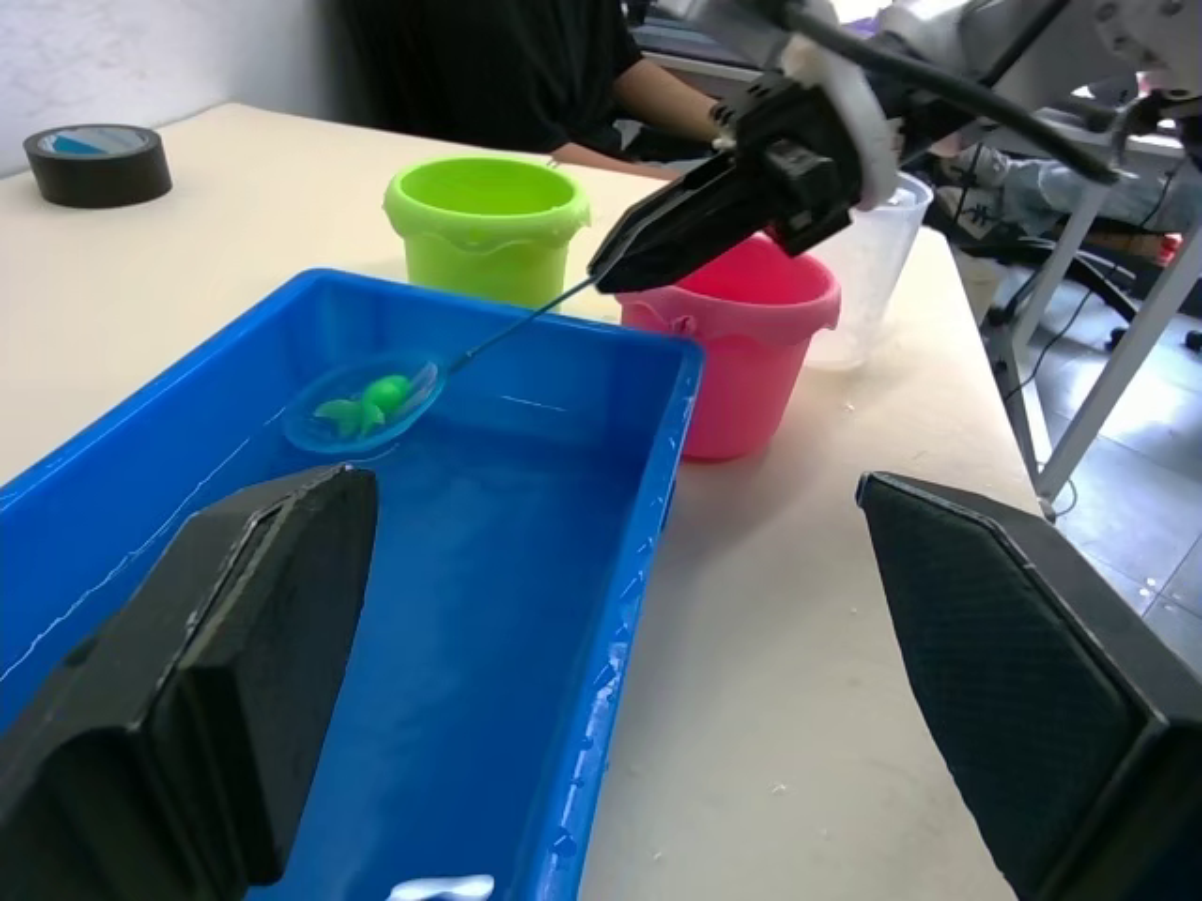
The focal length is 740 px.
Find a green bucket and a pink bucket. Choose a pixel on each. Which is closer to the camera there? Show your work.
Green bucket: pixel (485, 224), depth ≈ 36.3 cm
Pink bucket: pixel (754, 308), depth ≈ 30.0 cm
Comparison: 30.0 < 36.3
Closer to the camera: pink bucket
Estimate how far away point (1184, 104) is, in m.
0.26
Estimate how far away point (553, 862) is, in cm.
14.9
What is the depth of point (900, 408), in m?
0.44
